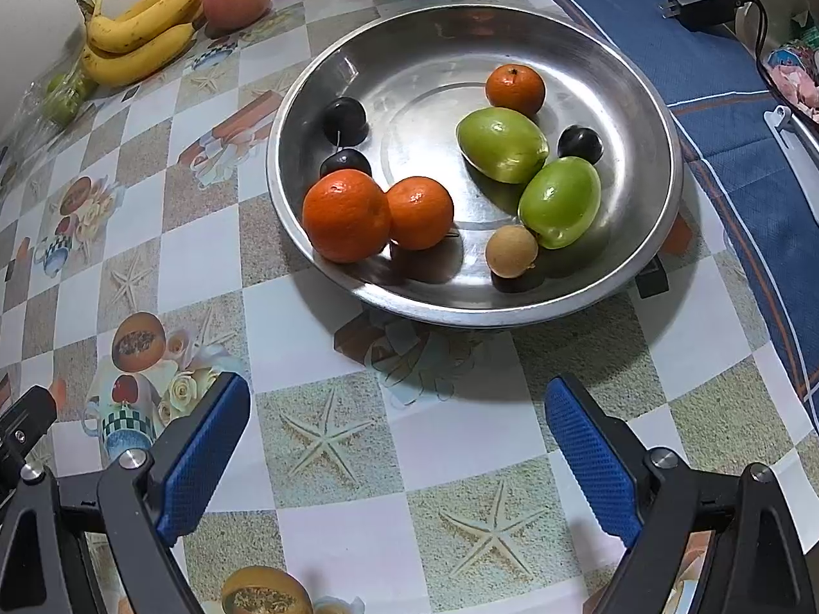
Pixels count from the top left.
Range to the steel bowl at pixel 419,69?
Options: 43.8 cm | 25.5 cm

25.5 cm

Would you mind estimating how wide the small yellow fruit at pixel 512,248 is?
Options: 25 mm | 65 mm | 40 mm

25 mm

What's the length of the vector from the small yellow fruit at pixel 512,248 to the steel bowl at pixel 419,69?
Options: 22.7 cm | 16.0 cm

16.0 cm

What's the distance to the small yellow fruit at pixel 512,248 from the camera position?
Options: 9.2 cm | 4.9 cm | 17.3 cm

17.3 cm

